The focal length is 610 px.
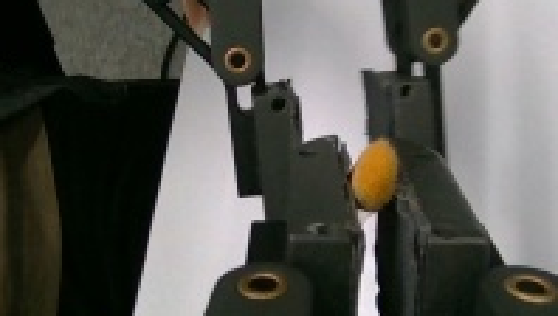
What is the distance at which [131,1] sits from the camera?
1151 mm

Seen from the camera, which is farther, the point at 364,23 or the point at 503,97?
the point at 364,23

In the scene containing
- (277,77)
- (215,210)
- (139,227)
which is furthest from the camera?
(139,227)

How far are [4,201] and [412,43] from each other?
318 mm

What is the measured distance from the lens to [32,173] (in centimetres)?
40.1

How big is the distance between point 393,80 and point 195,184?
0.169m

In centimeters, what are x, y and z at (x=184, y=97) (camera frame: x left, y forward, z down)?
(4.7, 30.7, -3.0)

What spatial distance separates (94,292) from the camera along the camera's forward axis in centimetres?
39.3

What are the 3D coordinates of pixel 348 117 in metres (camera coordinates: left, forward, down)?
(-0.033, 0.291, -0.020)

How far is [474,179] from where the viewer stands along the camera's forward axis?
0.271m

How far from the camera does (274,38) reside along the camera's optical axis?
1.036 feet

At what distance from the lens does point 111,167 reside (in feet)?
1.378

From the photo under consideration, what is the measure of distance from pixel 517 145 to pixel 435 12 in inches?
6.58

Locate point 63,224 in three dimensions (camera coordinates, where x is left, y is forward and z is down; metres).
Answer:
(0.139, 0.402, 0.043)

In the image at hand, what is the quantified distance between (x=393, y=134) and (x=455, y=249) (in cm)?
6.2

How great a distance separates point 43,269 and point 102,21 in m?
0.843

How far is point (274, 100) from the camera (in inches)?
5.23

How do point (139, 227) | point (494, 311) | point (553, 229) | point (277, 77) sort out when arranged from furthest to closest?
point (139, 227), point (277, 77), point (553, 229), point (494, 311)

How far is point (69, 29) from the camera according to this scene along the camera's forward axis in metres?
1.147

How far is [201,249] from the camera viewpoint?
0.901 feet

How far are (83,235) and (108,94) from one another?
11.2 centimetres

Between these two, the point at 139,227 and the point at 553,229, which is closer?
the point at 553,229

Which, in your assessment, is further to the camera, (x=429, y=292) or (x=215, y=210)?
(x=215, y=210)
